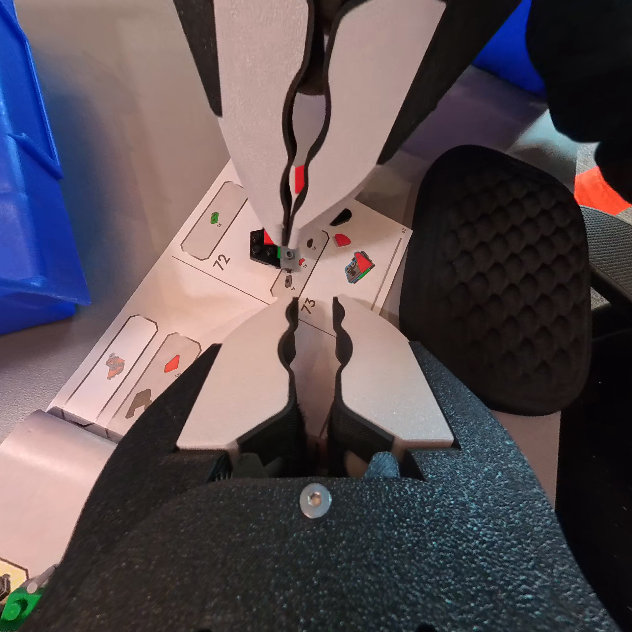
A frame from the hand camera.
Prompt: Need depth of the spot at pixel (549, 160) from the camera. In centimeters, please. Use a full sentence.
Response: The spot at pixel (549, 160) has a depth from the camera of 23.0 centimeters.

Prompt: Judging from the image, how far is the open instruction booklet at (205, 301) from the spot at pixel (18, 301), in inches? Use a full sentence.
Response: The distance from the open instruction booklet at (205, 301) to the spot at pixel (18, 301) is 2.7 inches.

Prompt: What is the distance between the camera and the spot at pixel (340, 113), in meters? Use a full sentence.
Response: Seen from the camera, the spot at pixel (340, 113) lies at a depth of 0.087 meters.

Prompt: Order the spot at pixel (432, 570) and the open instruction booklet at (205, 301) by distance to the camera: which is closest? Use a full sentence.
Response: Of the spot at pixel (432, 570) and the open instruction booklet at (205, 301), the camera is closer to the spot at pixel (432, 570).

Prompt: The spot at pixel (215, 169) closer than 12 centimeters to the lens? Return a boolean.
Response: False

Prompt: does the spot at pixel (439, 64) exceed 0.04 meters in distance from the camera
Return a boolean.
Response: True

